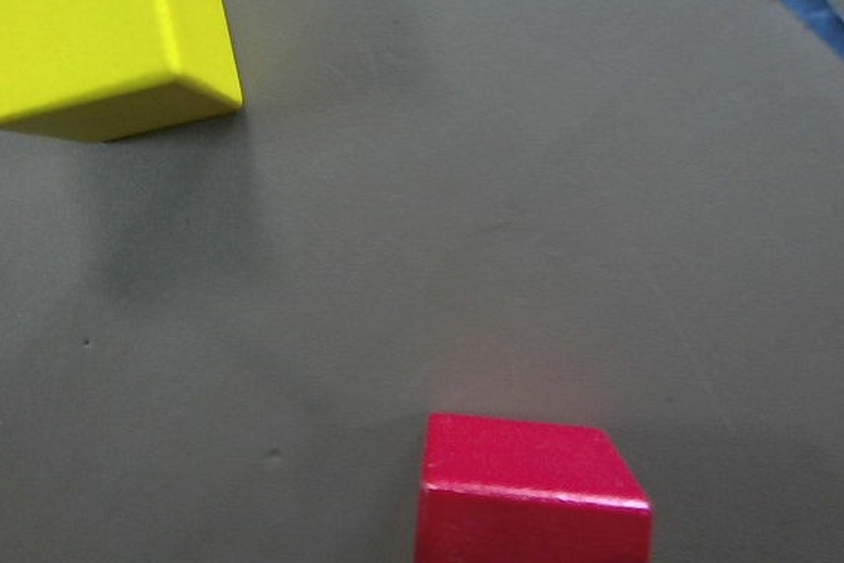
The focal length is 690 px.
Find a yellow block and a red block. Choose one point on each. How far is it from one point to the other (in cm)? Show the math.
Yellow block: pixel (91, 5), depth ~ 15.1 cm
Red block: pixel (532, 490), depth ~ 14.8 cm
Difference across the image ~ 14.2 cm
Depth difference = 15.1 - 14.8 = 0.3 cm
Distance = sqrt(difference across the image**2 + depth difference**2) = sqrt(14.2**2 + 0.3**2) = 14.2 cm
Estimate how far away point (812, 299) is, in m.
0.187
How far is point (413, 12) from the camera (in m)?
0.195
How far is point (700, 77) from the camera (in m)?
0.189
